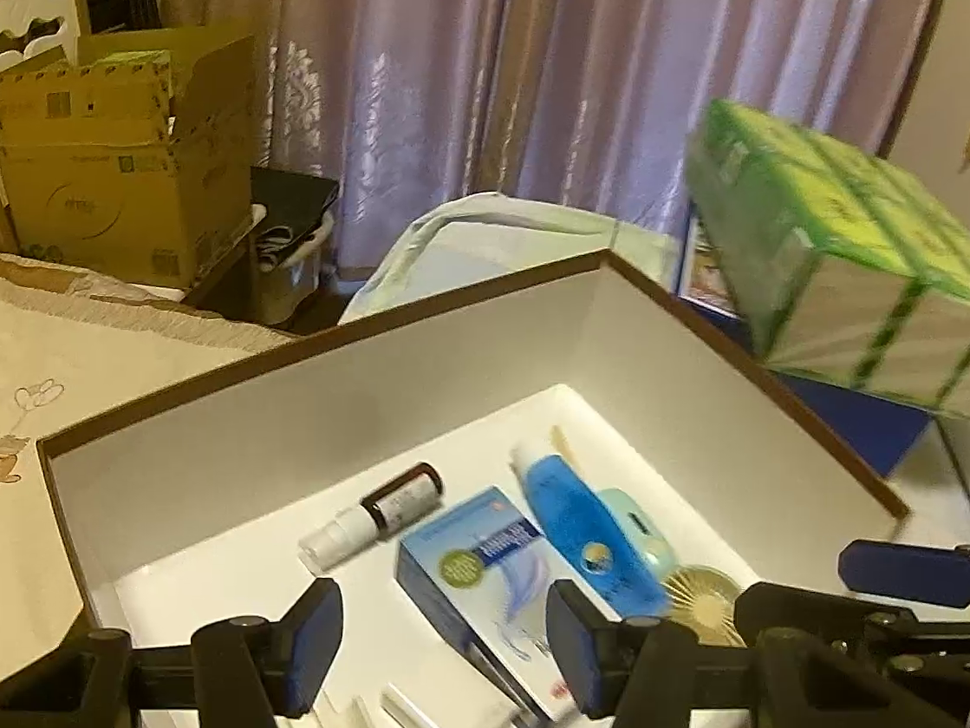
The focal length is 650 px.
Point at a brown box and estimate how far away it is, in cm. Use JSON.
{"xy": [126, 152], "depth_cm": 82.2}
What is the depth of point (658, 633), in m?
0.099
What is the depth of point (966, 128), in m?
0.757
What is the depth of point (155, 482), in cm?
28.3
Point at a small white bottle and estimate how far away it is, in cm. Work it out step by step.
Pixel: (391, 508)
Edge pixels: (302, 563), (440, 477)
Apparent span = √((440 − 302)² + (563 − 477)²) = 163 px
True span ≈ 9.0 cm
Depth = focal length × true span / apparent span = 650 × 9.0 / 163 = 35.9 cm
